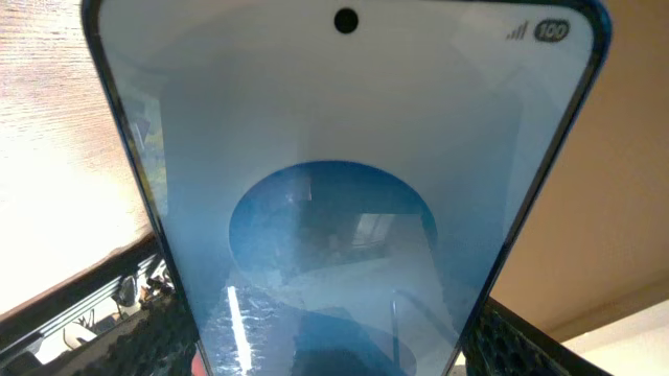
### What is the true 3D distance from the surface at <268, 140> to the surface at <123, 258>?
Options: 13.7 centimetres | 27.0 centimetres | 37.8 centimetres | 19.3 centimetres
37.8 centimetres

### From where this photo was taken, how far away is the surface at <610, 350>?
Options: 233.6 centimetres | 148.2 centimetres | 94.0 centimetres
233.6 centimetres

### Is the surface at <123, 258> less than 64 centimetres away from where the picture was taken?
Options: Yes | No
Yes

